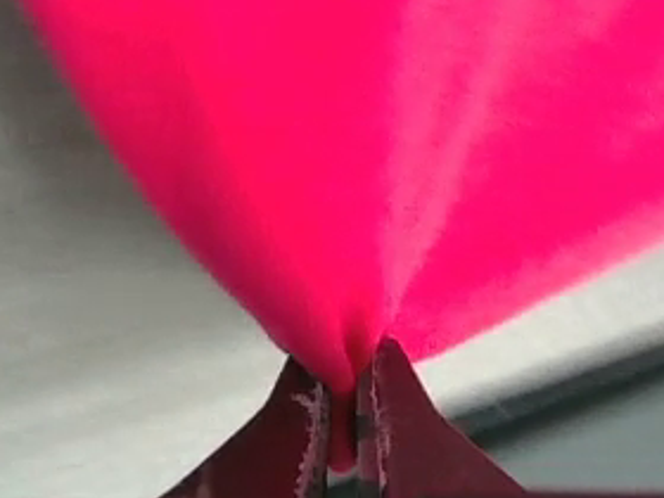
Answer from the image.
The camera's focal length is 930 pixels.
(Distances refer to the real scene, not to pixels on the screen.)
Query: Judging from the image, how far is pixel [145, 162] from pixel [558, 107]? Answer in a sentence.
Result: Measured in 3D, the distance from pixel [145, 162] to pixel [558, 107] is 7.7 centimeters.
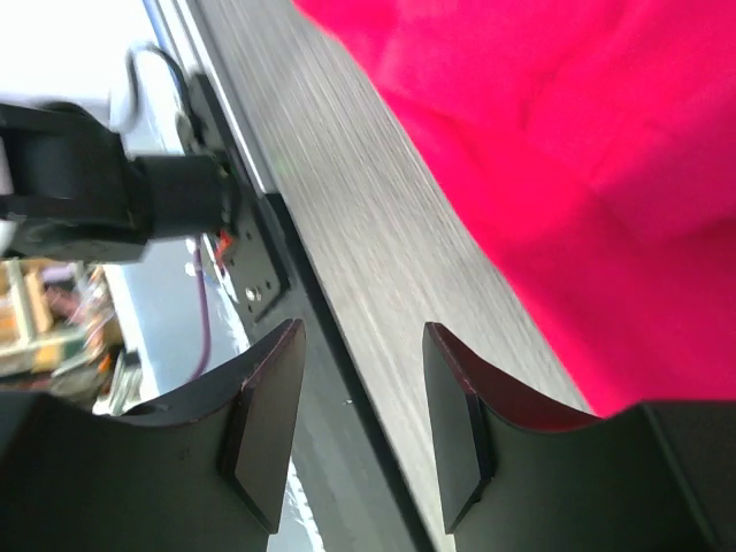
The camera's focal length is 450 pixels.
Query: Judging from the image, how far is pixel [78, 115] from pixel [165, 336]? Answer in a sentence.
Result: Measured in 3D, the distance from pixel [78, 115] to pixel [165, 336] is 37.3 centimeters.
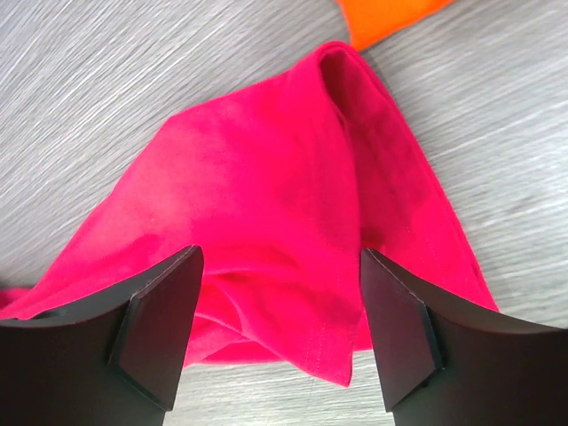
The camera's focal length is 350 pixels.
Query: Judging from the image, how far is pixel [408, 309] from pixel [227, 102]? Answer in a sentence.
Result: Measured in 3D, the distance from pixel [408, 309] to pixel [227, 102] is 13.7 centimeters.
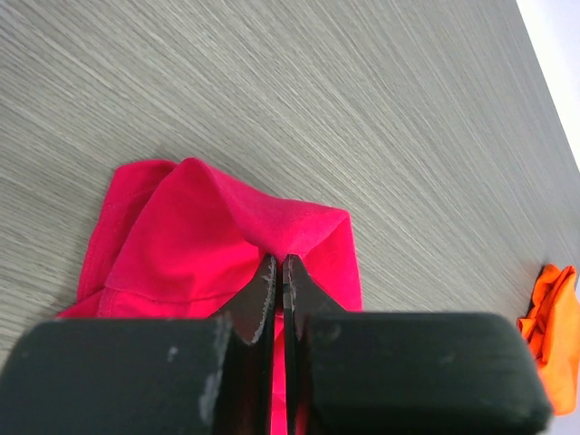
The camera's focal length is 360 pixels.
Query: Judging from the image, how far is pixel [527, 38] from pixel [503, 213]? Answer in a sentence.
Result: Measured in 3D, the distance from pixel [527, 38] to pixel [503, 213] is 24.8 centimeters.
